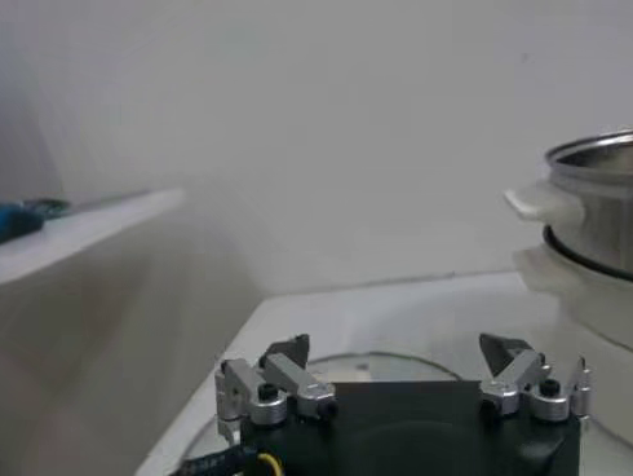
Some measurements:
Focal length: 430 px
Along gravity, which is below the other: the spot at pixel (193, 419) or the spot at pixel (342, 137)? It's the spot at pixel (193, 419).
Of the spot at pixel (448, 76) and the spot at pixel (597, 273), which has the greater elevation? The spot at pixel (448, 76) is higher.
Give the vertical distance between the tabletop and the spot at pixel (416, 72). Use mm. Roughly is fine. Its height is 322 millimeters.
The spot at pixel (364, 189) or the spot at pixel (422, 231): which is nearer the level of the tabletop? The spot at pixel (422, 231) is lower.
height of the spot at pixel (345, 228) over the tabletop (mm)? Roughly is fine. It's 102 millimeters up.
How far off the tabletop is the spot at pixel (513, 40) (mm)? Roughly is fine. It's 346 millimeters up.
